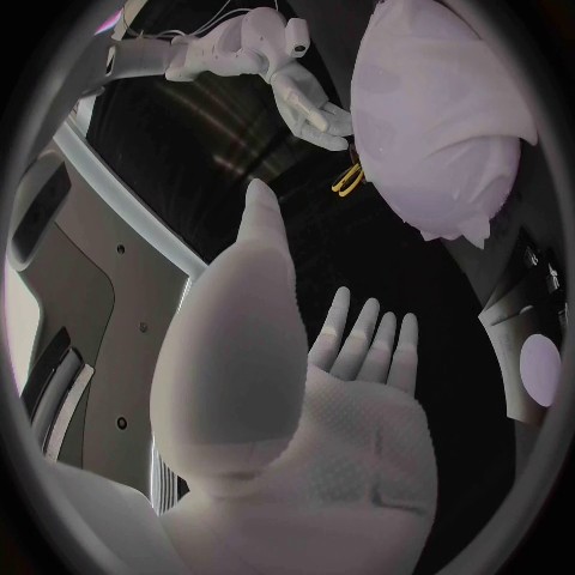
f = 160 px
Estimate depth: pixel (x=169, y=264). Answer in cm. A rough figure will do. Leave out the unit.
123
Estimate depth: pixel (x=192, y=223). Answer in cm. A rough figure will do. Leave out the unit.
129
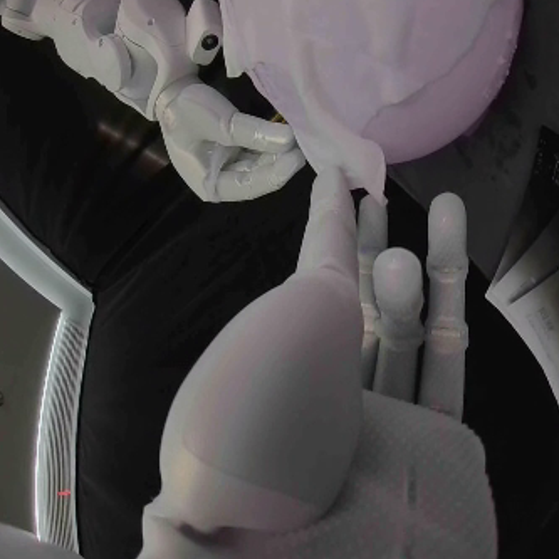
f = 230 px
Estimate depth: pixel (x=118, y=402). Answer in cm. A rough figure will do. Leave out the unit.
84
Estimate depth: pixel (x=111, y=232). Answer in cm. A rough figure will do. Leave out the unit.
118
